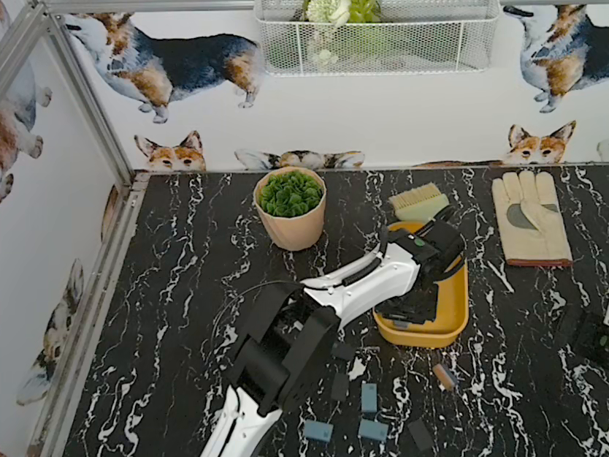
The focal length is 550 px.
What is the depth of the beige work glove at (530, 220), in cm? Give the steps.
Real size: about 12.9 cm
Endpoints: (501, 226), (560, 215)
Size in pixels = sqrt((560 - 501)^2 + (226 - 215)^2) = 60 px
Depth = focal length * real size / size in pixels = 550 * 12.9 / 60 = 118.2 cm
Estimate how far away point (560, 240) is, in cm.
110.3
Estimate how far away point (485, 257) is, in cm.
109.3
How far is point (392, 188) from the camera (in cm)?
121.1
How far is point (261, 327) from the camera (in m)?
0.601
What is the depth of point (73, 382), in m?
0.947
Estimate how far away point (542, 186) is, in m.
1.199
